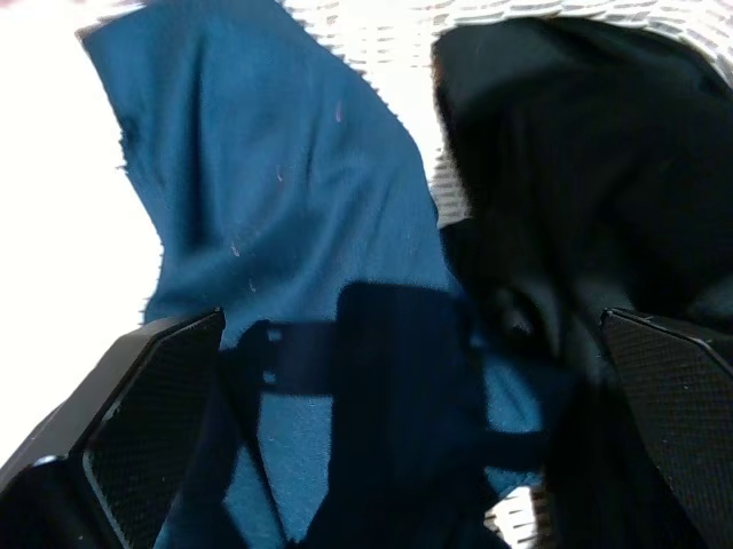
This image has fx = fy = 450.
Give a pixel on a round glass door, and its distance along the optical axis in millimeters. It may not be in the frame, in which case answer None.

None

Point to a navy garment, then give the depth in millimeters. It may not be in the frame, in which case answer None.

(x=286, y=206), 137 millimetres

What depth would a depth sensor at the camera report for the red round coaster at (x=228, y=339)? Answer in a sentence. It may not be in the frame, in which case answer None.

None

